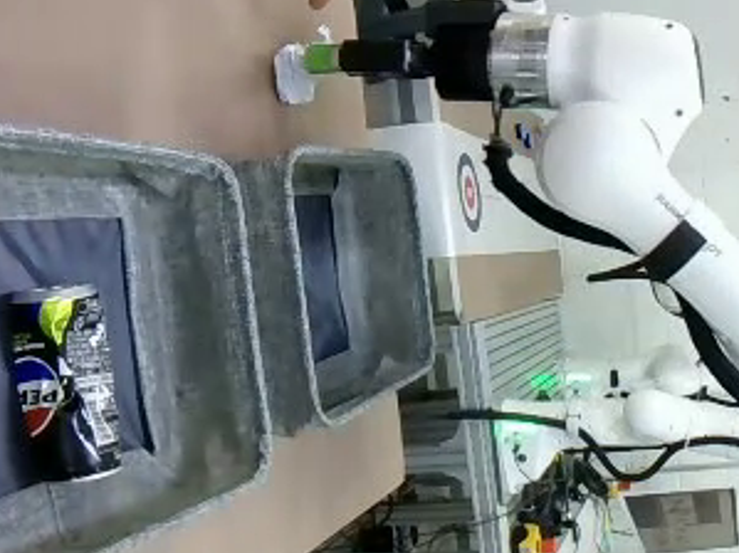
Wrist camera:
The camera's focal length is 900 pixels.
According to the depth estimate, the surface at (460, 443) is 192cm from the camera.
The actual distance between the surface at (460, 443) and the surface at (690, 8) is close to 207cm.
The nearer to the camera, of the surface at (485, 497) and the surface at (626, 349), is the surface at (485, 497).
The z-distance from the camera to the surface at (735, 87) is 307cm.
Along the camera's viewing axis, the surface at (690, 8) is 311cm out.
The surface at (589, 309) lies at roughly 293cm from the camera.
